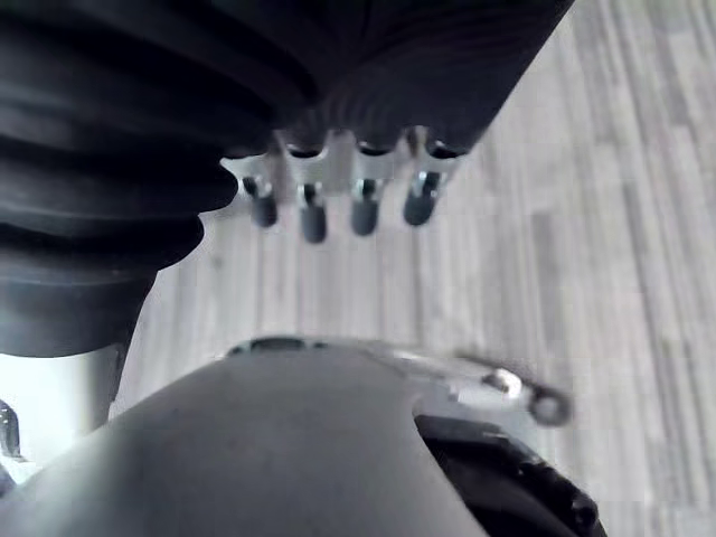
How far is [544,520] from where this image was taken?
128 mm

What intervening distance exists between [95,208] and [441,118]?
0.076m

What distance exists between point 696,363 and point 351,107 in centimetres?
67.5

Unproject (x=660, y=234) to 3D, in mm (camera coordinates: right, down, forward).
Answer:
(507, -79, 547)

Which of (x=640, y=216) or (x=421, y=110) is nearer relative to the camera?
(x=421, y=110)

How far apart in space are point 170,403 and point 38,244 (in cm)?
4.5

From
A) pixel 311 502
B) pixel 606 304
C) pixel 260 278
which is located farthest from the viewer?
pixel 260 278

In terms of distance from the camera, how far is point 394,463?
6.3 centimetres

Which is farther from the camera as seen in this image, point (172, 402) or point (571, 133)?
point (571, 133)

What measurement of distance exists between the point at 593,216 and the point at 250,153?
0.696m

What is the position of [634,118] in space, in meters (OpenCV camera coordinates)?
(0.518, -0.298, 0.607)

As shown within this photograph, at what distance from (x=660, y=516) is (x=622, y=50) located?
0.805 metres

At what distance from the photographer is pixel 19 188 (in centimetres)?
5.3

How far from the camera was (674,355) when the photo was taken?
0.502m

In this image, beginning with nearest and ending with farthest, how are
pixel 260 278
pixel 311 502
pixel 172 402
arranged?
pixel 311 502 → pixel 172 402 → pixel 260 278

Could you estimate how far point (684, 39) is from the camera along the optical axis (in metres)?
0.606

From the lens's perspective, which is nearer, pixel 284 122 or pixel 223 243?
pixel 284 122

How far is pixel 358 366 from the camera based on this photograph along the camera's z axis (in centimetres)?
10.1

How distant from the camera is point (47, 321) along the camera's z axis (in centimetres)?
14.5

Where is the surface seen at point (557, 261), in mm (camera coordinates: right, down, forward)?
(368, -38, 598)

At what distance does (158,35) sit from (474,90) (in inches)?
2.30

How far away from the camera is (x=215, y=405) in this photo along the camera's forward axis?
0.228 ft

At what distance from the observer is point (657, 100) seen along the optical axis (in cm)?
59.9
